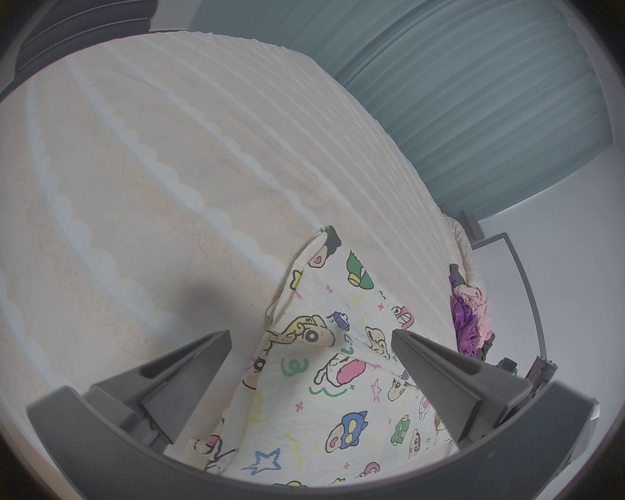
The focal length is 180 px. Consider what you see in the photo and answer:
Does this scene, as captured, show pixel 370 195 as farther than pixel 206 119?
Yes

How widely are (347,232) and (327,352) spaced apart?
0.144 metres

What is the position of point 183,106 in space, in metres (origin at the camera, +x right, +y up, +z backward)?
(-0.140, 0.157, -0.130)

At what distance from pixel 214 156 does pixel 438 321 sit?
1.654 ft

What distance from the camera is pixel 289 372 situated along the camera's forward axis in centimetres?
11.0

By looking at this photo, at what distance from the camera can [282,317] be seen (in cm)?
12.1

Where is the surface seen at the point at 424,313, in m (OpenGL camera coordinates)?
(0.218, -0.125, -0.299)

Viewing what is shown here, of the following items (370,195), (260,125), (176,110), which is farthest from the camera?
(370,195)

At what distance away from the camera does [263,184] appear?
0.164 m

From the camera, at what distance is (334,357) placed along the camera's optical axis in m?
0.130

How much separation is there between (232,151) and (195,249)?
10.9cm

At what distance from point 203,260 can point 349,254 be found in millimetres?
131

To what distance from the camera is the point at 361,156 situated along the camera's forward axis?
386 millimetres

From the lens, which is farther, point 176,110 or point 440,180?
point 440,180

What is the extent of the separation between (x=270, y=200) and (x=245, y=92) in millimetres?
210

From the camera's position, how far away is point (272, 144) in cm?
19.6

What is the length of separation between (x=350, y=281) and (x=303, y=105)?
0.371 m

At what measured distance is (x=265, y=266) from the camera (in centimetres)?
13.5

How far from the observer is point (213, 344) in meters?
0.073

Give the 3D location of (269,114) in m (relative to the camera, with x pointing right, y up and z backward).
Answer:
(-0.063, 0.200, -0.217)

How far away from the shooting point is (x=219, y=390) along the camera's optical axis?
8.1 centimetres

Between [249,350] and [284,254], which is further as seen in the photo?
[284,254]

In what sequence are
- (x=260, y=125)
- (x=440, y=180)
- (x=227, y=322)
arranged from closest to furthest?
(x=227, y=322) → (x=260, y=125) → (x=440, y=180)
